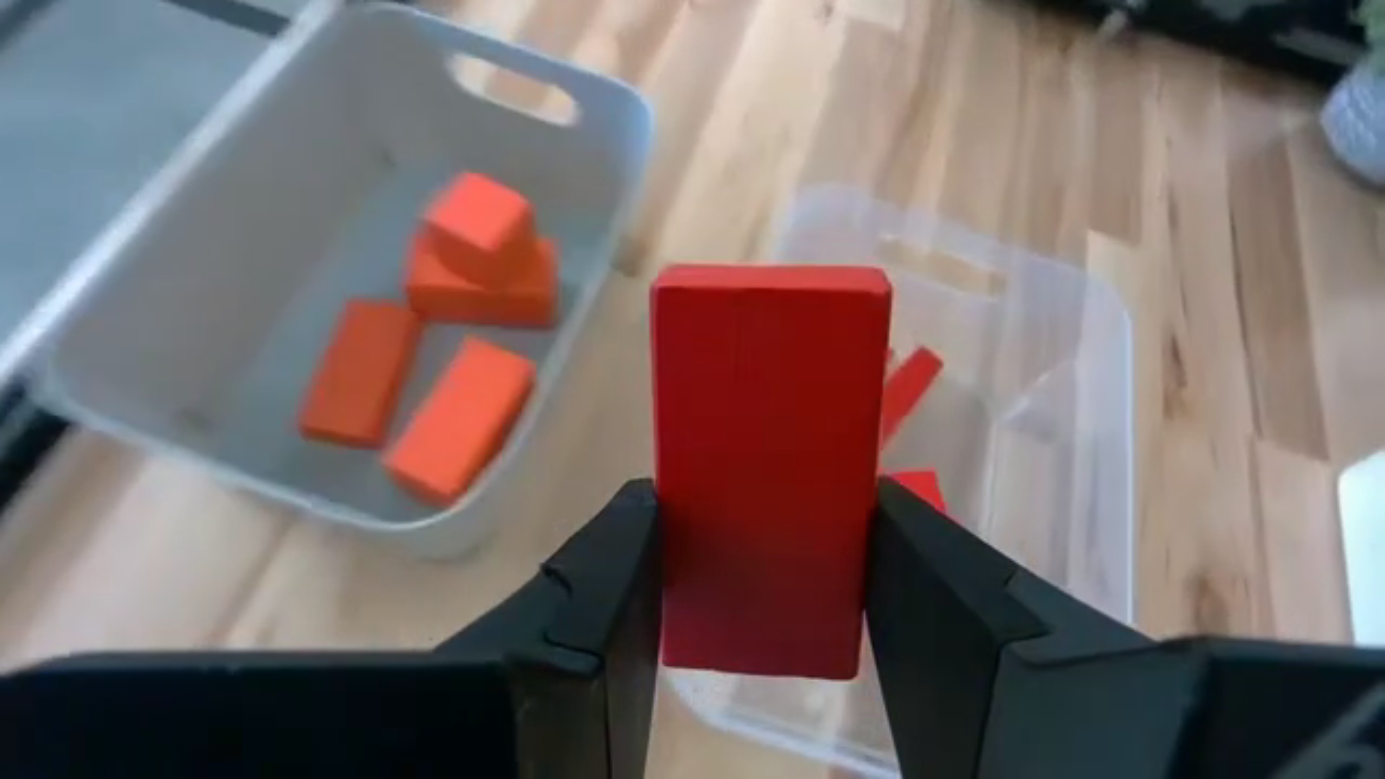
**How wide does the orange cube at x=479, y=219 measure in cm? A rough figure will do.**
4 centimetres

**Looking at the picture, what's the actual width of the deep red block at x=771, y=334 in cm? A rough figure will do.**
3 centimetres

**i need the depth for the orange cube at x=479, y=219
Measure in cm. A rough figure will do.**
27 centimetres

